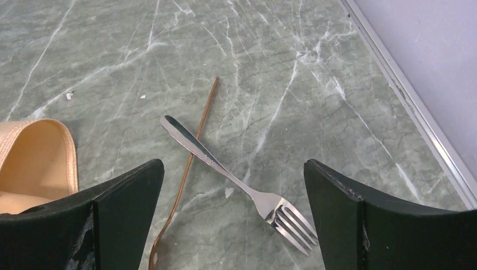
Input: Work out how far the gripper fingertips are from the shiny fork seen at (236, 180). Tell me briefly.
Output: It measures 5.7 cm.
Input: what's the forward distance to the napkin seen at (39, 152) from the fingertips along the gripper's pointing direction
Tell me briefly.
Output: Around 3.7 cm forward.
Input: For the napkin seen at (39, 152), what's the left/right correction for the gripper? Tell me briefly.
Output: 16.6 cm left.
